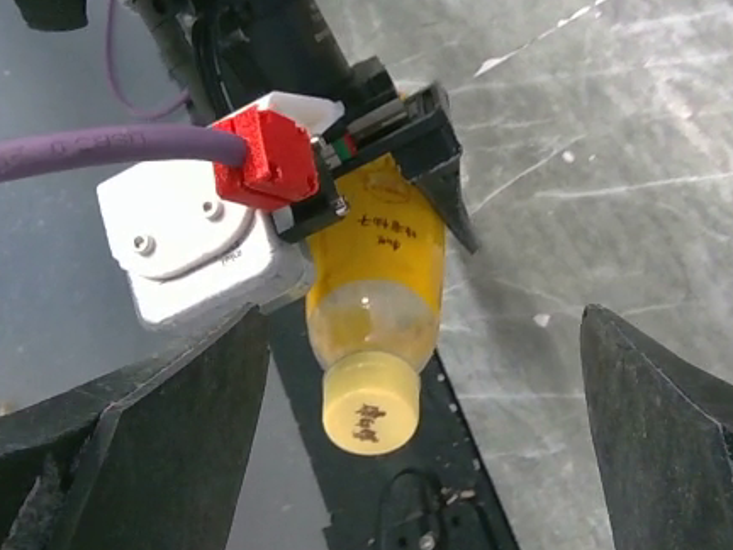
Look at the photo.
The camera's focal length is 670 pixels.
> With y measured downward from the top of the image, whose center has the lower y number, the bottle at (374, 297) or the yellow cap at (370, 387)?
A: the yellow cap B: the bottle
B
> Printing this photo line by line beginning at the top, would the bottle at (374, 297) start printing earlier than the yellow cap at (370, 387)?
A: yes B: no
A
